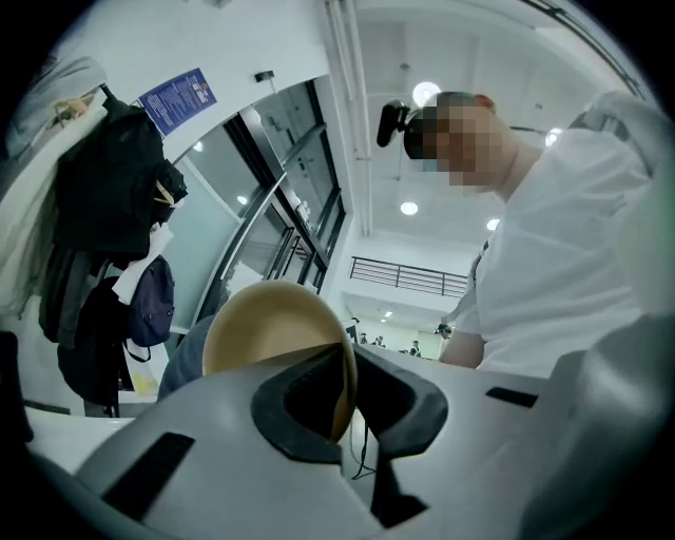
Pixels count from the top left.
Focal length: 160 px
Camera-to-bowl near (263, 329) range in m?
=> It's roughly 0.12 m from the lens.
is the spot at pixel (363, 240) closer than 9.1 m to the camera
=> yes
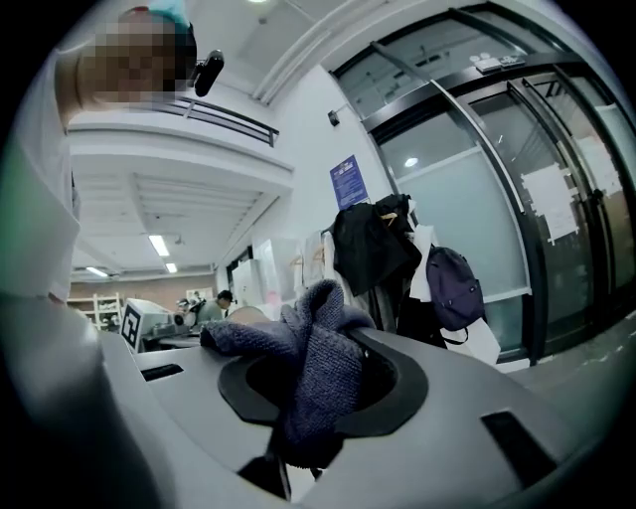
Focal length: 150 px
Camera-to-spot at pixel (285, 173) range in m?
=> It's roughly 1.77 m from the lens.
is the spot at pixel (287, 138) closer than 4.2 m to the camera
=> yes
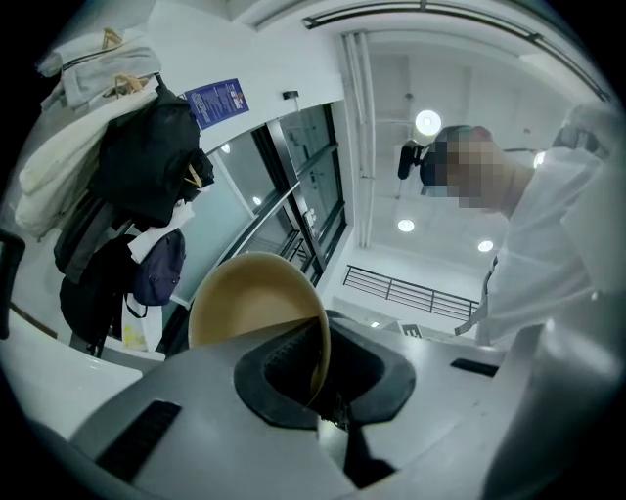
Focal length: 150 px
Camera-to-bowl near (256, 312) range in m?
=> It's roughly 0.13 m from the lens.
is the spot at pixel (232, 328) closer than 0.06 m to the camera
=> no
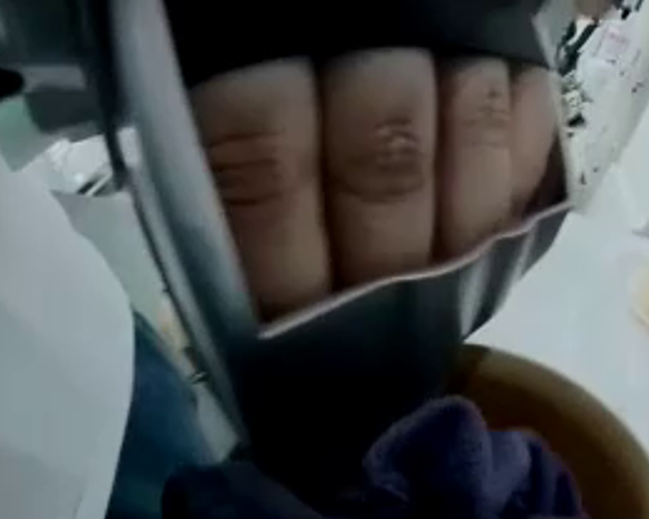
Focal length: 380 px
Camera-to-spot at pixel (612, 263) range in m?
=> It's roughly 0.45 m from the lens.
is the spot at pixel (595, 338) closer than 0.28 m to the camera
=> no
